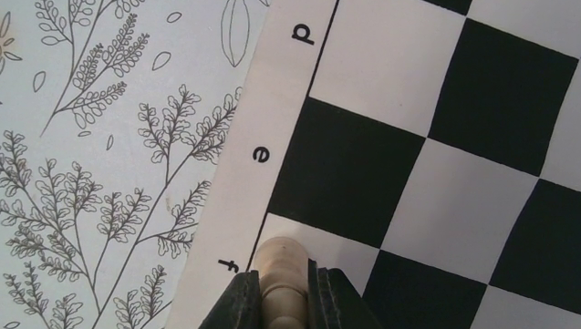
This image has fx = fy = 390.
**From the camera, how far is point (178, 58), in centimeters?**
11.4 centimeters.

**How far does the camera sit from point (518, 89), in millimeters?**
117 millimeters.

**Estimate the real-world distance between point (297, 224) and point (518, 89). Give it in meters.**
0.077 meters.

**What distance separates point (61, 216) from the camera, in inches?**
4.7 inches.

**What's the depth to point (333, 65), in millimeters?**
114 millimeters.

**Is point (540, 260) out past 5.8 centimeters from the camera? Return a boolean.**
True

